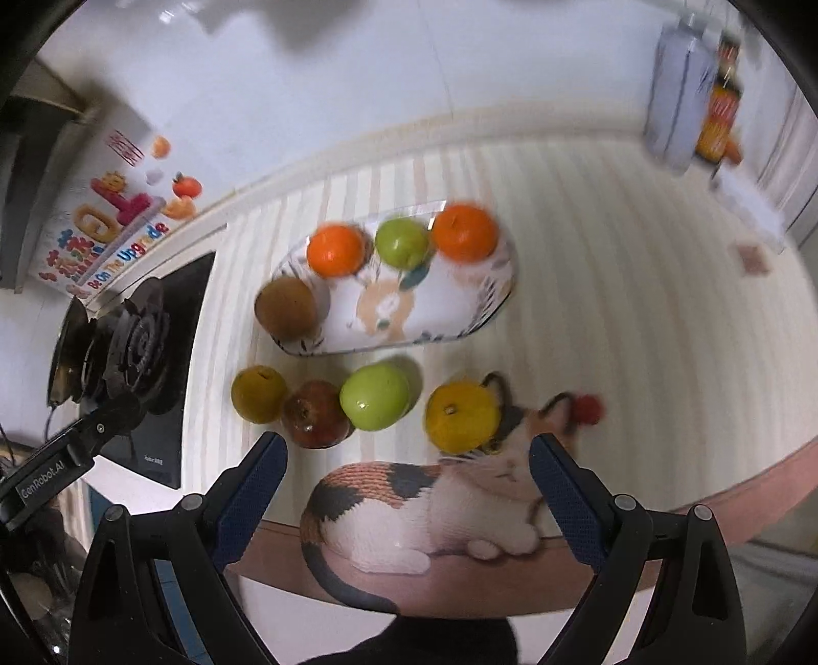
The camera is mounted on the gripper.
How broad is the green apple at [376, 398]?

~59 mm

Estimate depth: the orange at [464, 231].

~266 mm

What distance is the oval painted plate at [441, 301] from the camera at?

~305 mm

